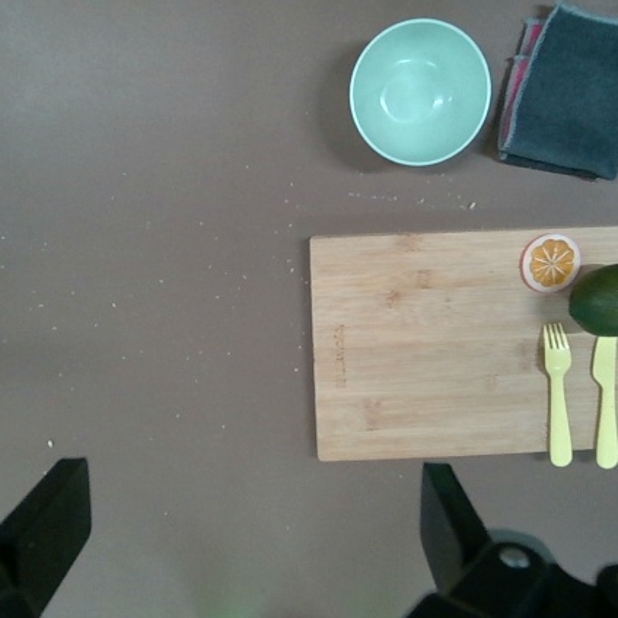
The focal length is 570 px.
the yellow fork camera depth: 0.55 meters
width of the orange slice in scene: 0.05 meters
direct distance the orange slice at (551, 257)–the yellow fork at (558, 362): 0.11 meters
